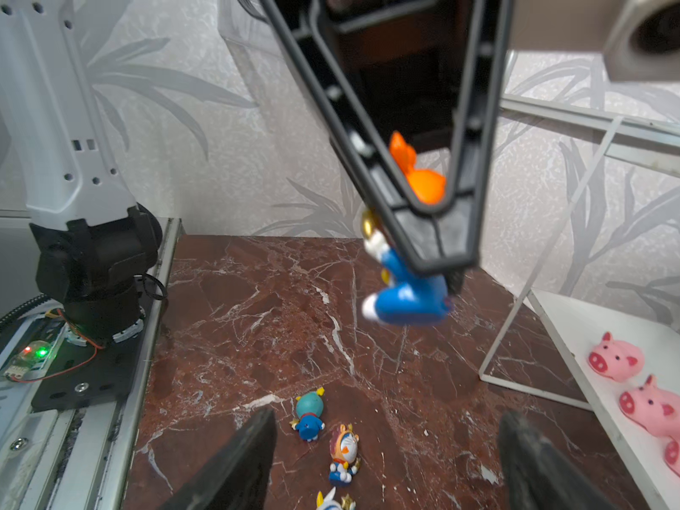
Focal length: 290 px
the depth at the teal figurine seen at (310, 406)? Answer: 318 mm
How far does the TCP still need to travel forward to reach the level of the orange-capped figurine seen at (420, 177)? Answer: 14 mm
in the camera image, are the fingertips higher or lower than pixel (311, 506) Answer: Higher
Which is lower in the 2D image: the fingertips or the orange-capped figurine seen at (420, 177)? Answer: The fingertips
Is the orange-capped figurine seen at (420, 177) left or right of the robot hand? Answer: Right
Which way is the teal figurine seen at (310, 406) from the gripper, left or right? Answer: Left
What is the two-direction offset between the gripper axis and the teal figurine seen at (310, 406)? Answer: Left by 78 mm and down by 194 mm
